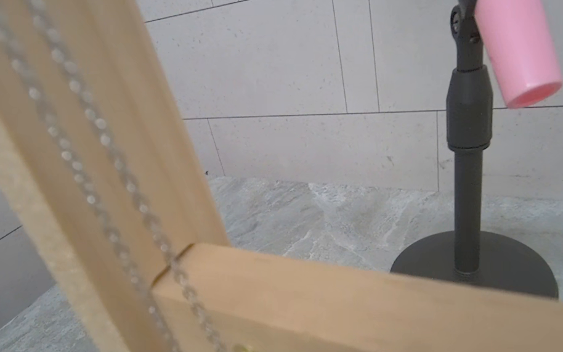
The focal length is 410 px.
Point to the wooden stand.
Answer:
(490, 349)

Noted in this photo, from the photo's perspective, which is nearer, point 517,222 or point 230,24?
point 517,222

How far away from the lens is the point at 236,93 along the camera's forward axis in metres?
0.545

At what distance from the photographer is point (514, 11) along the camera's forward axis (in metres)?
0.178

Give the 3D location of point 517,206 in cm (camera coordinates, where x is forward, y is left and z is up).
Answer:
(37.3, -21.7, -2.8)

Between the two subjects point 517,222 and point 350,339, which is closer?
point 350,339

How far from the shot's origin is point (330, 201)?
18.30 inches

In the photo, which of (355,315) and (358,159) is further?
(358,159)

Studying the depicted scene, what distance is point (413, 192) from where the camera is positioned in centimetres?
43.8

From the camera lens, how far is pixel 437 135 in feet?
1.402

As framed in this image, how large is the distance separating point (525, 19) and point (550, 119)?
23.6 centimetres

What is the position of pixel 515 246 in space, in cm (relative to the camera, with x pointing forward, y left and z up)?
(30.6, -17.8, -5.1)

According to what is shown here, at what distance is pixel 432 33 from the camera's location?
39.2 cm

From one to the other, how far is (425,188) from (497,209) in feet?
0.297

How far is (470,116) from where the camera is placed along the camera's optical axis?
23.4 cm

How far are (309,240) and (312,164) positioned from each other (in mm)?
140

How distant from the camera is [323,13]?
441 mm

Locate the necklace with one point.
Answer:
(130, 266)

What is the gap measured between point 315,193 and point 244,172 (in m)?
0.144
